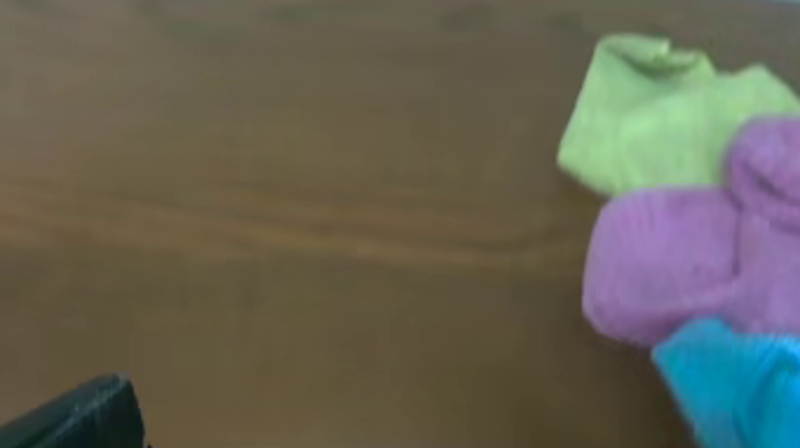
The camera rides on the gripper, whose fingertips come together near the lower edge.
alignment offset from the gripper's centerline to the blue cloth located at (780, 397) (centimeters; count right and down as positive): [+10.9, +14.1]
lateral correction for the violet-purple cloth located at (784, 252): right
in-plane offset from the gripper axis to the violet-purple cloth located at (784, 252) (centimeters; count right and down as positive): [+14.8, +14.4]
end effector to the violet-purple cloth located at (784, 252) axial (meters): 0.272
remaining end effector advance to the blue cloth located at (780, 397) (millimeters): 161
